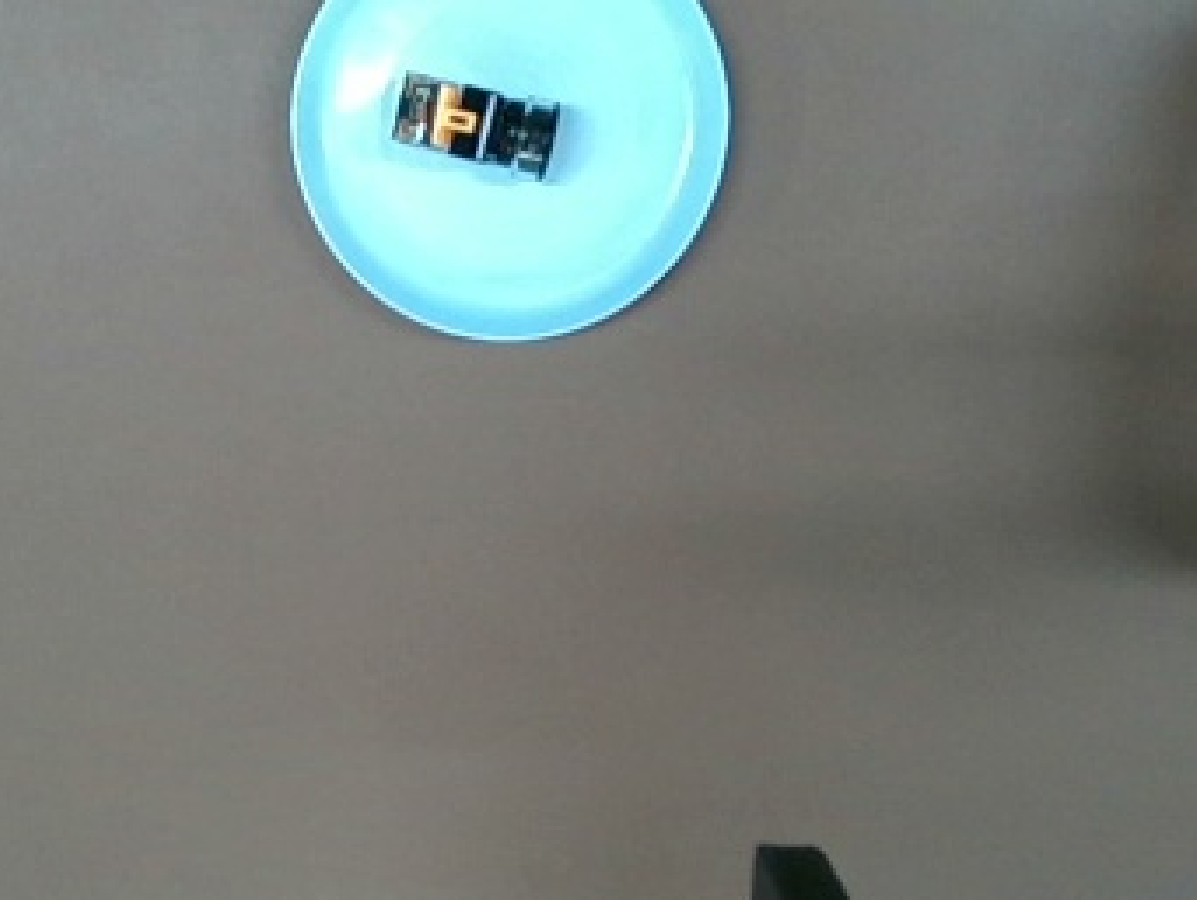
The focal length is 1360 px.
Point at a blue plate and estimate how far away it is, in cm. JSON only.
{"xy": [516, 267], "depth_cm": 59.8}
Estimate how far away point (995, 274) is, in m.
0.590
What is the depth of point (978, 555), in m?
0.612
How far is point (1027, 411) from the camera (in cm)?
59.9
